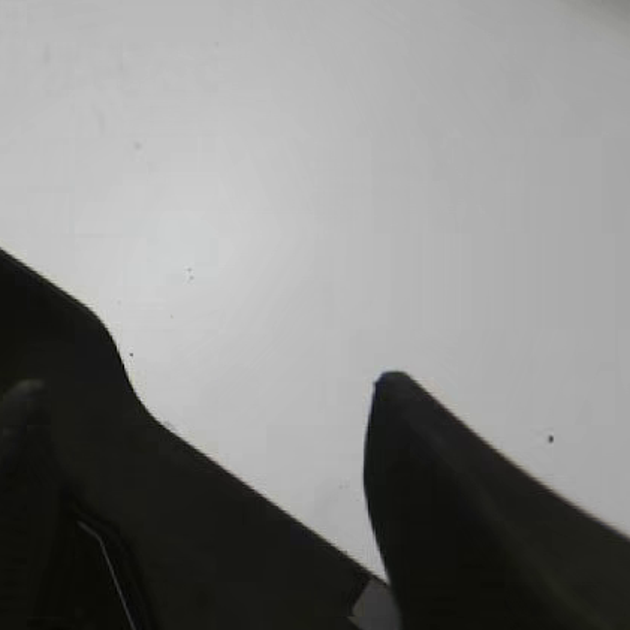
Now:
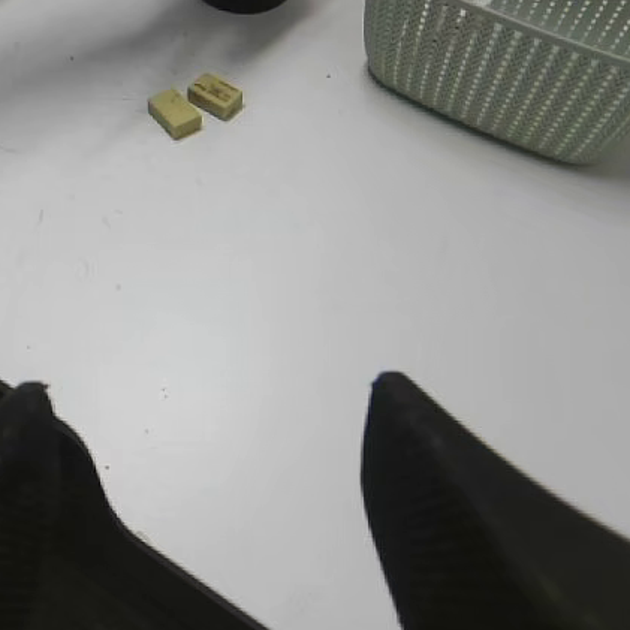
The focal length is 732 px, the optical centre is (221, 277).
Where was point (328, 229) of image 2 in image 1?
[379, 77]
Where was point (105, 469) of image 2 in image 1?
[129, 356]
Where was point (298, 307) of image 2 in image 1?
[340, 174]
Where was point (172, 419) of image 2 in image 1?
[199, 302]
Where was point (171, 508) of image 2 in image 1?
[198, 396]
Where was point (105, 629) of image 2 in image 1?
[141, 440]
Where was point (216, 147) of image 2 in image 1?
out of view
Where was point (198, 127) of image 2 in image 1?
out of view
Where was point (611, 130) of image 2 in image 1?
out of view
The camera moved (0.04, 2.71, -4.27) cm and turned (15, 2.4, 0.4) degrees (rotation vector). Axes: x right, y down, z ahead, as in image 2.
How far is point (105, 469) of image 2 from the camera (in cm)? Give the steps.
Match in image 1: (129, 356)
Lens distortion: small
Without the rotation = (129, 356) rotated by (-15, -2.4, -0.4) degrees = (92, 562)
Shift in y = 562 − 469 = 93 px
Pixels from centre = 562 − 277 = 285 px
Depth = (focal length × move down − pixels from centre × move ahead) ÷ shift = (732 × 2.71 − 285 × (-4.27)) ÷ 93 = (1983.72 − (-1216.95)) ÷ 93 = 3200.67 ÷ 93 = 34.4 cm
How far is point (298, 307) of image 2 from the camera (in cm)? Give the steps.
Match in image 1: (340, 174)
Lens distortion: small
Without the rotation = (340, 174) rotated by (-15, -2.4, -0.4) degrees = (308, 366)
Shift in y = 366 − 307 = 59 px
Pixels from centre = 366 − 277 = 89 px
Depth = (focal length × move down − pixels from centre × move ahead) ÷ shift = (732 × 2.71 − 89 × (-4.27)) ÷ 59 = (1983.72 − (-380.03)) ÷ 59 = 2363.75 ÷ 59 = 40.1 cm
